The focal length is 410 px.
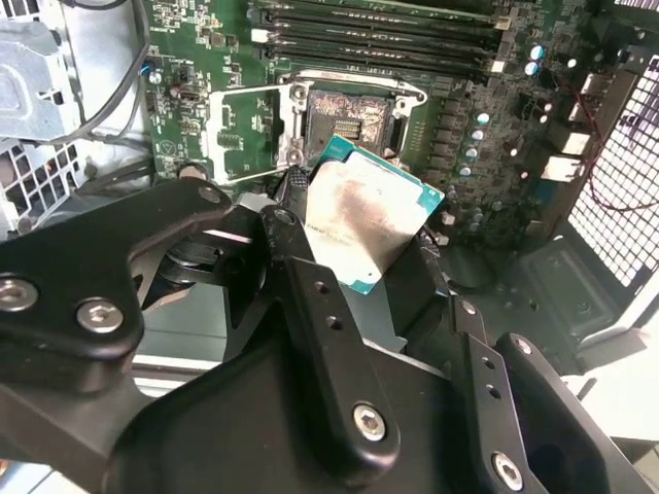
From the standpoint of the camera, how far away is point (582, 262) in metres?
0.27

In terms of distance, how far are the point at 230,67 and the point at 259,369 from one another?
25.2cm

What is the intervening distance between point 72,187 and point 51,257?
0.975ft

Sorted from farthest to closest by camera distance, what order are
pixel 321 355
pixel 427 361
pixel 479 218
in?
pixel 479 218
pixel 427 361
pixel 321 355

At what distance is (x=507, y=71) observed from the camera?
27.0cm

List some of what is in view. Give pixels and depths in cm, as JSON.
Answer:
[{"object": "cpu cover", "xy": [248, 135], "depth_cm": 30.0}]

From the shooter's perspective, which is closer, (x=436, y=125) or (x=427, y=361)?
(x=427, y=361)

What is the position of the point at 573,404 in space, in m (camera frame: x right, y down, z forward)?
(0.057, 0.037, 0.095)

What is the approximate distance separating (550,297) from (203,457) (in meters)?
0.27

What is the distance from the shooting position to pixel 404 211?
139mm

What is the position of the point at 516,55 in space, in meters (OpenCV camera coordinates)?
(0.123, -0.123, 0.263)

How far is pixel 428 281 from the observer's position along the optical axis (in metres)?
0.13

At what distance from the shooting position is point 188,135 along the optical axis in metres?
0.30

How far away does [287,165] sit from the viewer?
30.7cm

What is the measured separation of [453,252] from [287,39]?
20.9 centimetres

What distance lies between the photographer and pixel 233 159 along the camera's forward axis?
1.019ft

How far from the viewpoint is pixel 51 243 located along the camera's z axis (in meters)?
0.07

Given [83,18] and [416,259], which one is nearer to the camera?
[416,259]
